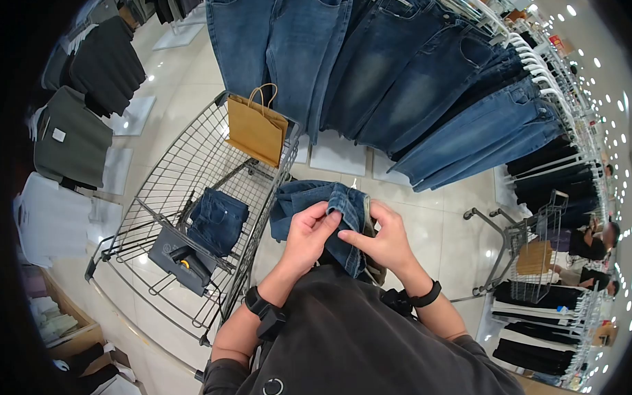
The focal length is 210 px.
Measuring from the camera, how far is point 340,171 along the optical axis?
146.5 centimetres

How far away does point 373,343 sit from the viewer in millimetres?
203

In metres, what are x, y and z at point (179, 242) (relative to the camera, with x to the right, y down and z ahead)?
(-0.489, 0.152, 0.623)

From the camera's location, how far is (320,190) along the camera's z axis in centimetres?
33.5

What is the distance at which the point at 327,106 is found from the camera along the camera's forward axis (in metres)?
0.91

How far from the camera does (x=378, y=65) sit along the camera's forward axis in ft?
1.98

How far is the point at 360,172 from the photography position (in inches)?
58.48

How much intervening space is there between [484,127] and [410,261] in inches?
29.42

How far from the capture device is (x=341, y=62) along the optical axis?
63.3 cm

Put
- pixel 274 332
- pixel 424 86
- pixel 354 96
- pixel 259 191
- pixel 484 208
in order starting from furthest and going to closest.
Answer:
pixel 484 208
pixel 259 191
pixel 354 96
pixel 424 86
pixel 274 332

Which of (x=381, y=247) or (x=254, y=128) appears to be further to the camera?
(x=254, y=128)

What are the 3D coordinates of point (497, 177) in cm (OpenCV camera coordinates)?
(231.1, -29.2, 196.0)

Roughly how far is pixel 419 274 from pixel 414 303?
5.9cm

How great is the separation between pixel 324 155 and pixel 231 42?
1.09m

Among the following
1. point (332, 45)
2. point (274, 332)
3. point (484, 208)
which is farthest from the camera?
point (484, 208)

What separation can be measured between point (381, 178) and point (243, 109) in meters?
1.17

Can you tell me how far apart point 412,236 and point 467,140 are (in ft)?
3.13

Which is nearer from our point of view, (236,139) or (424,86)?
(424,86)

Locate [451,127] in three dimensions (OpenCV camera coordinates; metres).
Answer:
(0.565, -0.309, 0.728)

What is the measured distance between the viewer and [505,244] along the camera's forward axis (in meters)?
1.25

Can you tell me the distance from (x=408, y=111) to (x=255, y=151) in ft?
2.15

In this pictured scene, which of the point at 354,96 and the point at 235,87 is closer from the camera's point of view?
the point at 235,87

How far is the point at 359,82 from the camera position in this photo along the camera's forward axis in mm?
718
